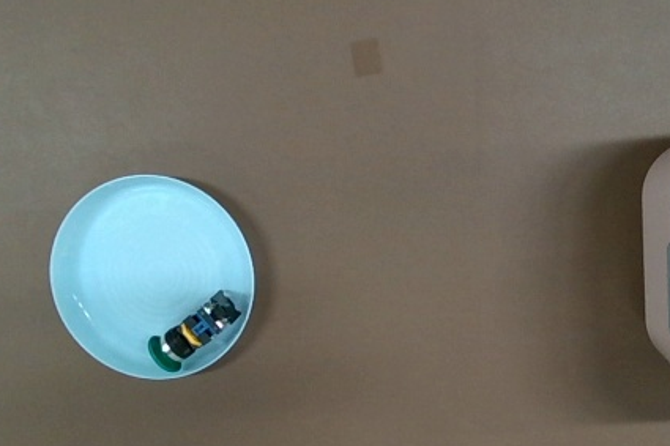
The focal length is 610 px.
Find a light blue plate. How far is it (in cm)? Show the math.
Position in the image: (148, 245)
Edge pixels: (152, 175), (152, 379)
Apparent size = 379 − 175 = 204 px
Physical size ≈ 18.4 cm
Depth = focal length × physical size / apparent size = 610 × 18.4 / 204 = 55.0 cm
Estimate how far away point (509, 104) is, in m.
0.523
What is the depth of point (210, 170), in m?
0.541
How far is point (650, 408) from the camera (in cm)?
55.8
